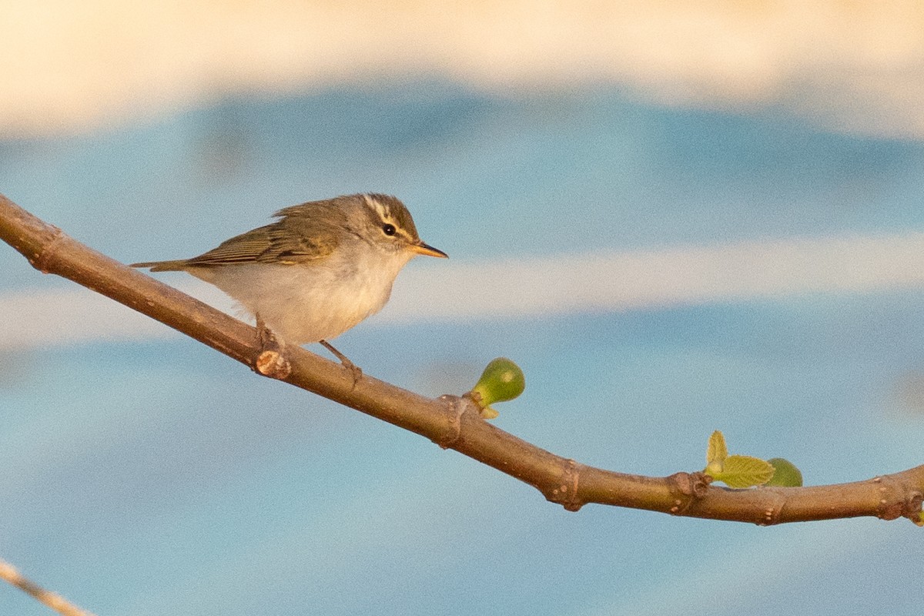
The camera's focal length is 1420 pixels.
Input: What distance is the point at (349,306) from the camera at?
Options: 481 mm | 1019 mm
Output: 481 mm
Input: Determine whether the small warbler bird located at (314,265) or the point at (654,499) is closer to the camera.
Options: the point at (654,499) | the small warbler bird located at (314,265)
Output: the point at (654,499)
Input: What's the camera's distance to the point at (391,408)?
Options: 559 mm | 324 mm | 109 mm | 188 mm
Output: 324 mm
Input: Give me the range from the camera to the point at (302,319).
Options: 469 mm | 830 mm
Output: 469 mm
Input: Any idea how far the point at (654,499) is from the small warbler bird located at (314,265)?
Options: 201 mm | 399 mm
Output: 201 mm
